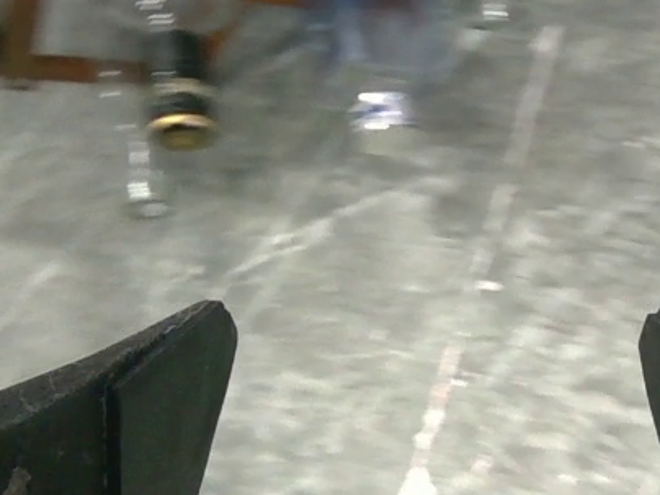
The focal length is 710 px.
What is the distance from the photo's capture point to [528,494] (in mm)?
378

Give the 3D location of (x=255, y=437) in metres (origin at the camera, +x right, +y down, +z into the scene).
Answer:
(-0.044, 0.118, 0.458)

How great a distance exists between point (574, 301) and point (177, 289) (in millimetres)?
269

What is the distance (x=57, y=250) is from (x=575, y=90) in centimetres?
39.0

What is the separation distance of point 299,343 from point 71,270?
0.196 meters

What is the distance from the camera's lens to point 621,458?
361mm

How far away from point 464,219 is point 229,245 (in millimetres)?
165

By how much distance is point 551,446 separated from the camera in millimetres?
379

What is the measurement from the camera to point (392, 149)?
1.540 ft

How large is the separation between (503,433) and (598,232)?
0.129 meters

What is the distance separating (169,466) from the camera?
127 mm

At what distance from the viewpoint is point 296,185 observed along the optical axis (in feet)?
1.620

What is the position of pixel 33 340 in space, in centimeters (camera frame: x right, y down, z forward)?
(-20.6, 6.6, 55.2)

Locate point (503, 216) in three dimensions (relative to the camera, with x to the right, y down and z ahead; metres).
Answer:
(0.107, -0.019, 0.425)

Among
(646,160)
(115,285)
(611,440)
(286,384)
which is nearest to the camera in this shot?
(611,440)

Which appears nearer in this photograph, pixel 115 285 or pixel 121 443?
pixel 121 443

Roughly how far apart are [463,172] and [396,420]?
0.158 meters

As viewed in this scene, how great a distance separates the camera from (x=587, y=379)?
1.244 feet

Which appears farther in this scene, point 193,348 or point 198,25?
point 198,25

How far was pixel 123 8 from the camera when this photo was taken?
377mm

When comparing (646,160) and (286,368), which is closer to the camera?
(646,160)

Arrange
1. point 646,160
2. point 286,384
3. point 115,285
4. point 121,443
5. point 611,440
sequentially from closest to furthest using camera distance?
point 121,443, point 611,440, point 646,160, point 286,384, point 115,285

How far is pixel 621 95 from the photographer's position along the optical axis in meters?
0.412
